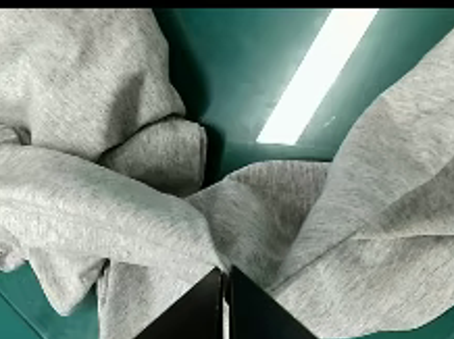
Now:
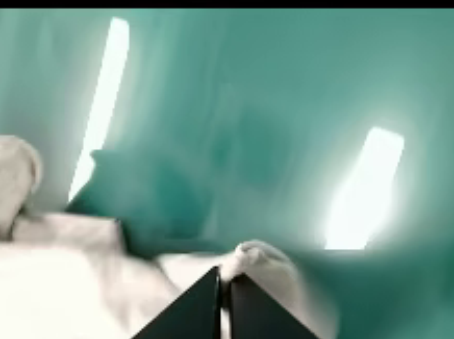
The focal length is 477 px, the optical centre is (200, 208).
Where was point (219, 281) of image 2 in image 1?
on the gripper
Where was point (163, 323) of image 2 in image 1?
on the gripper
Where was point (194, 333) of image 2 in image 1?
on the gripper
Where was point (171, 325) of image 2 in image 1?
on the gripper
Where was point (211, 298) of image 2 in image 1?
on the gripper
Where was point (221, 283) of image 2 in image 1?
on the gripper
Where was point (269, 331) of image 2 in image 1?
on the gripper
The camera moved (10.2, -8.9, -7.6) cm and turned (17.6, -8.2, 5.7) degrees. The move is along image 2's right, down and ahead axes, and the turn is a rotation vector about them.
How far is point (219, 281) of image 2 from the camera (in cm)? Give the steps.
Same point in image 1: it moves with the camera, so can't triangulate
Estimated depth ≈ 15.1 cm
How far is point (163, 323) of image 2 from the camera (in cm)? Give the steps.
Same point in image 1: it moves with the camera, so can't triangulate
Estimated depth ≈ 12.0 cm
